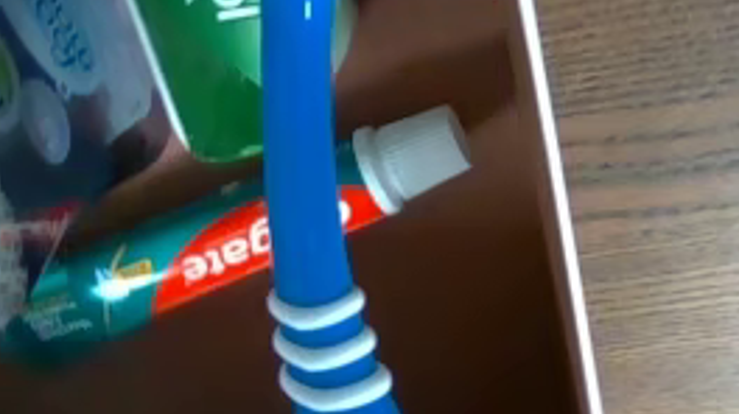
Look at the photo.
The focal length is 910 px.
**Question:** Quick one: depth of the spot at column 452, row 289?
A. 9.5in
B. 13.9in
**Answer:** A

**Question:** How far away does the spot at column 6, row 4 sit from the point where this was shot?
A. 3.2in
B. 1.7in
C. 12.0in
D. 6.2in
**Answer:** D

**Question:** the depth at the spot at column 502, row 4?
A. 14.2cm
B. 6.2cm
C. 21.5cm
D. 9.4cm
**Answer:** C

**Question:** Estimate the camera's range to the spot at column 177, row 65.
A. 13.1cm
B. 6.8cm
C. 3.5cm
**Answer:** A

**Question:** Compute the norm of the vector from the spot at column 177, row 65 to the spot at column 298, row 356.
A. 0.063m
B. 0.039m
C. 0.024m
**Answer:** A

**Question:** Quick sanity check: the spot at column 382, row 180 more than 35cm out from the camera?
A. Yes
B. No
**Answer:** B

